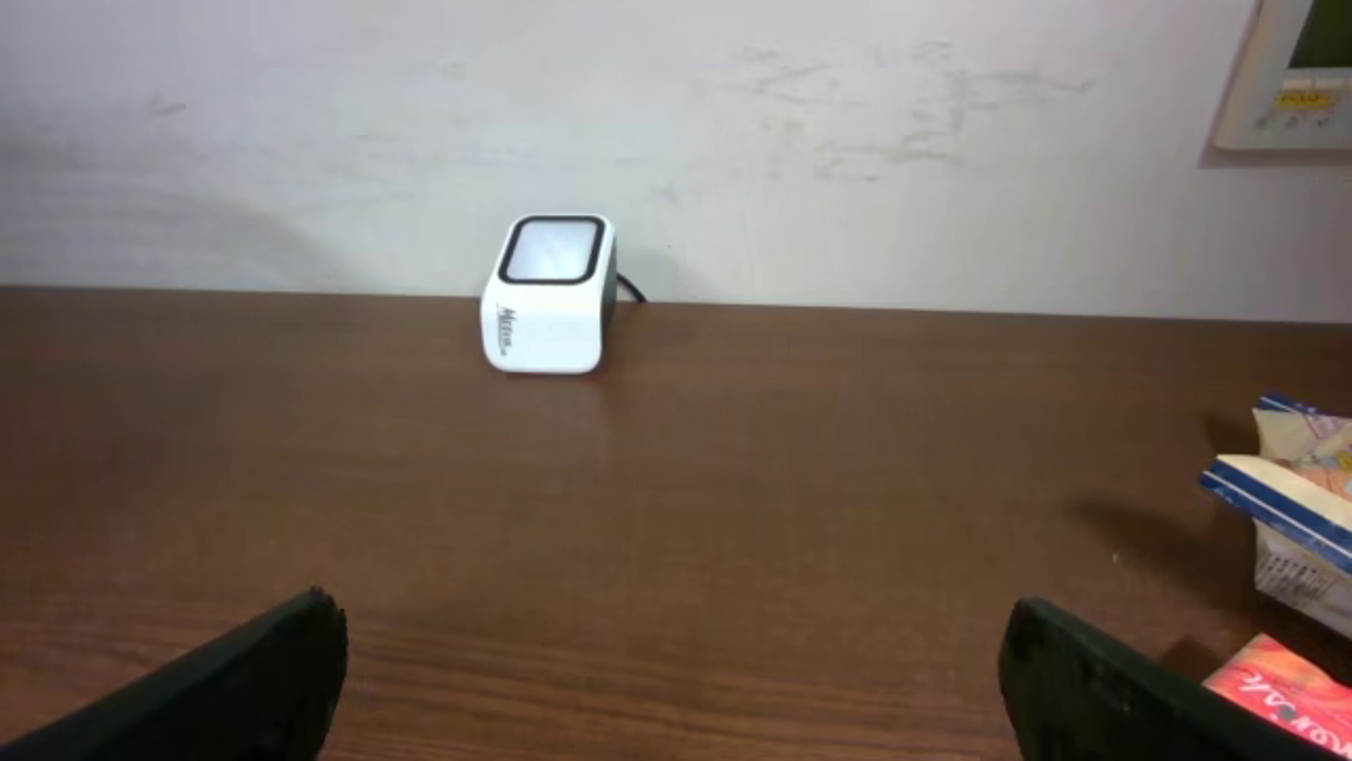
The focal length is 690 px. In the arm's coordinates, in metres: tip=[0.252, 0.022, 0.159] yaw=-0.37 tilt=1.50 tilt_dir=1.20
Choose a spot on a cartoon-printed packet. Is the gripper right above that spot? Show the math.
Cartoon-printed packet: at (1289, 485)
Going straight down, the gripper lands: below the picture
Error right in the picture ≈ 0.246 m
Error up in the picture ≈ 0.153 m
Picture right, in the arm's axes = (cos(yaw), sin(yaw)) = (cos(-0.37), sin(-0.37)) = (0.932, -0.362)
Picture up, in the arm's axes = (-sin(yaw), cos(yaw)) = (0.362, 0.932)
Move = error right · picture right + error up · picture up = 0.246 · (0.932, -0.362) + 0.153 · (0.362, 0.932) = (0.285, 0.054) m
Goal = tip + move = (0.252, 0.022) + (0.285, 0.054) = (0.537, 0.076) m
Distance to move = √(0.285² + 0.054²) = 0.290 m
Lined up (within 0.02 m)? 0.290 ≥ 0.02, so no
